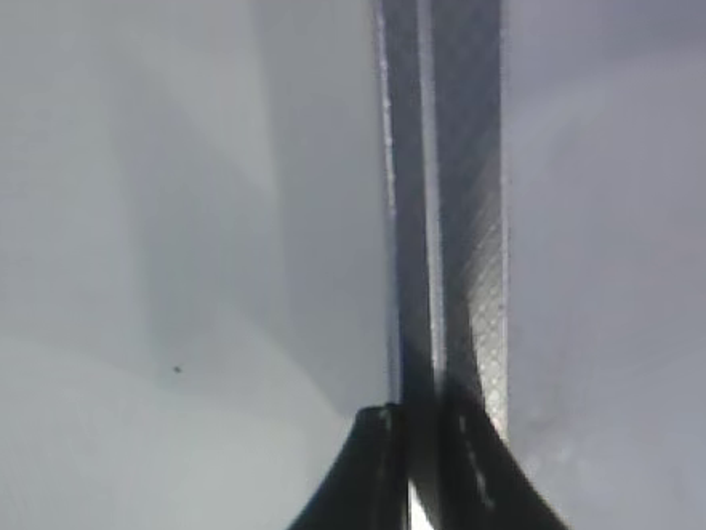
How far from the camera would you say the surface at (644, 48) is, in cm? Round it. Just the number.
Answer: 11
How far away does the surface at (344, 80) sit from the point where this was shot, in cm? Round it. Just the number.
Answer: 12
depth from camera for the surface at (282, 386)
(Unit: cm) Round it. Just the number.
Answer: 14
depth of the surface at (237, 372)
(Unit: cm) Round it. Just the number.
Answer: 13
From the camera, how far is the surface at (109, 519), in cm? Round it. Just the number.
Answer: 14
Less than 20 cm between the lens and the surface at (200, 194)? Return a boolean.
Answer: true
